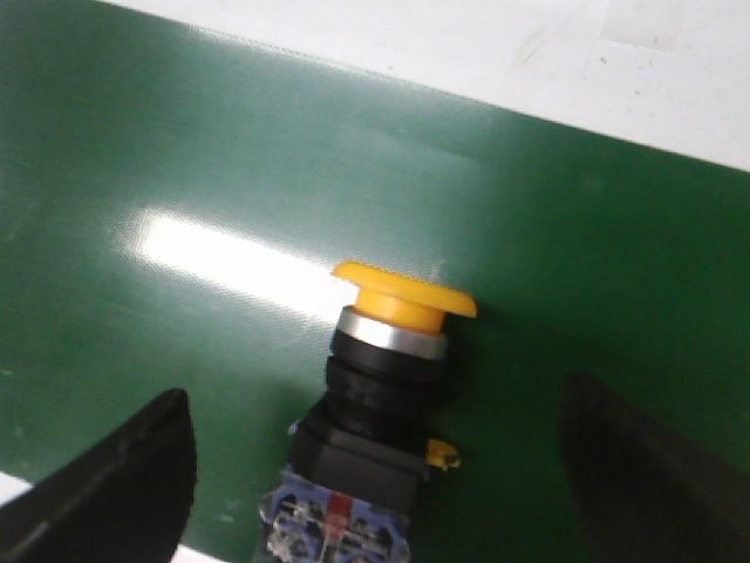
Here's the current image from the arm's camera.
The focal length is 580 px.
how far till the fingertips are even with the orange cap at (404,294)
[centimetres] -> 3.3
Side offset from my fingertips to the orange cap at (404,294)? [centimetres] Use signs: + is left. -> -0.5
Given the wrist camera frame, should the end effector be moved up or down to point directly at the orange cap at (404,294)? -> up
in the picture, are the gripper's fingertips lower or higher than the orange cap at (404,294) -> lower
